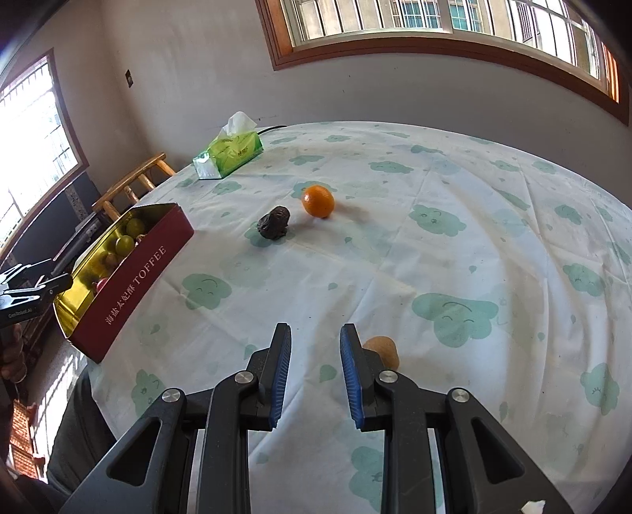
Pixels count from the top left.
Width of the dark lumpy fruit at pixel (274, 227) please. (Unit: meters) The dark lumpy fruit at pixel (274, 227): about 0.038 meters.
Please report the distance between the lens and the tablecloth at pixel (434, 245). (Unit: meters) Depth: 0.210 meters.
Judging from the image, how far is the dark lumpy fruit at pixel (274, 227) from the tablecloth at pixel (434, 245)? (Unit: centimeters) They're about 16.0 centimeters apart.
